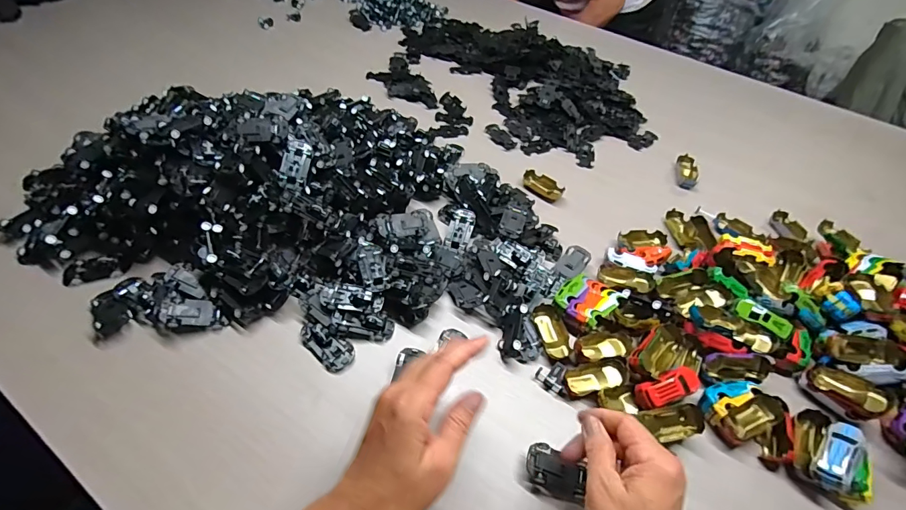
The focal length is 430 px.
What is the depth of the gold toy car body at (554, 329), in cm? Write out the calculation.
Endpoints: (542, 304), (564, 360)
True span ≈ 6.7 cm
Apparent span = √((564 - 542)² + (360 - 304)²) = 60 px
Depth = focal length · true span / apparent span = 430 · 6.7 / 60 = 48.0 cm
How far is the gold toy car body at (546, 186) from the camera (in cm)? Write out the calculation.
Endpoints: (522, 175), (561, 197)
True span ≈ 6.6 cm
Apparent span = √((561 - 522)² + (197 - 175)²) = 45 px
Depth = focal length · true span / apparent span = 430 · 6.6 / 45 = 63.1 cm
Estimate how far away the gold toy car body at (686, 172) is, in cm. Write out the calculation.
Endpoints: (684, 154), (689, 190)
True span ≈ 5.8 cm
Apparent span = √((689 - 684)² + (190 - 154)²) = 36 px
Depth = focal length · true span / apparent span = 430 · 5.8 / 36 = 69.3 cm
